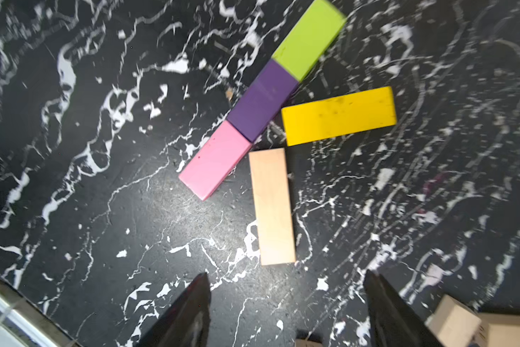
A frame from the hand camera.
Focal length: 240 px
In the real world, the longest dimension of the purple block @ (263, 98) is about 0.060 metres.
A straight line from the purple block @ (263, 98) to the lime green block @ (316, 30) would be 0.065 metres long.
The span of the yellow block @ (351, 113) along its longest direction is 0.090 metres.
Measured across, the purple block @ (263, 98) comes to 0.030 metres.
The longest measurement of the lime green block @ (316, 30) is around 0.060 metres.
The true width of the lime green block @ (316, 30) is 0.030 metres.
